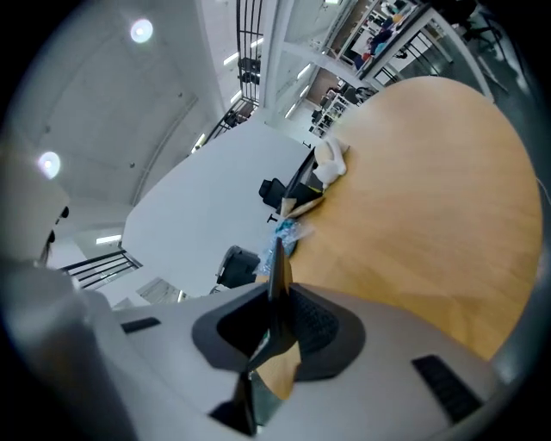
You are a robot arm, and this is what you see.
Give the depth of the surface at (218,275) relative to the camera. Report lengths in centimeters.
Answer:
Somewhere near 200.6 centimeters.
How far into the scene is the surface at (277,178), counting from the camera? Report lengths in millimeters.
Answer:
That's 2384 millimeters.
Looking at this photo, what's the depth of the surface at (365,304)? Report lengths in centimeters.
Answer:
Around 6.0 centimeters.
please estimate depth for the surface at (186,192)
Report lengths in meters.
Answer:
Depth: 2.094 meters.
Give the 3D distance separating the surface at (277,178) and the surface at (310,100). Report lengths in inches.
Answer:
I'd say 224.7 inches.
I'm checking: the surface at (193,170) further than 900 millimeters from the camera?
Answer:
Yes
